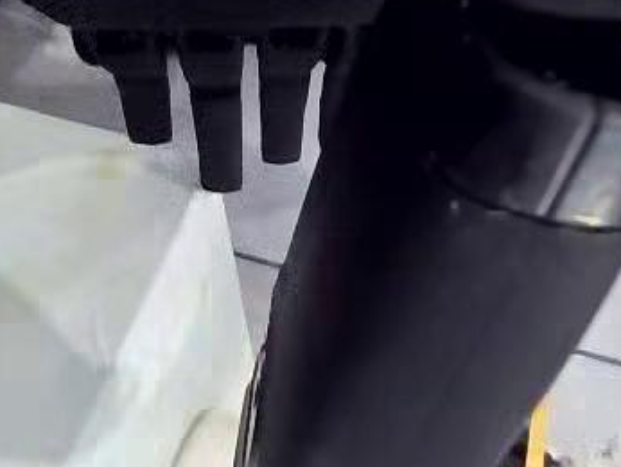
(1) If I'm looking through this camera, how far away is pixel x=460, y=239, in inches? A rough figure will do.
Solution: 2 in
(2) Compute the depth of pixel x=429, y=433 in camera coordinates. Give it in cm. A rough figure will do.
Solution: 7 cm
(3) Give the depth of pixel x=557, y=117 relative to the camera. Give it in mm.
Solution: 44 mm
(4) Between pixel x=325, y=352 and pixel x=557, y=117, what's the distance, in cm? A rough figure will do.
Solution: 4 cm
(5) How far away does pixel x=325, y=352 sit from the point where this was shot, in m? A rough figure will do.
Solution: 0.06 m
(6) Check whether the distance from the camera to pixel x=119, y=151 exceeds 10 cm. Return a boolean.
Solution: true
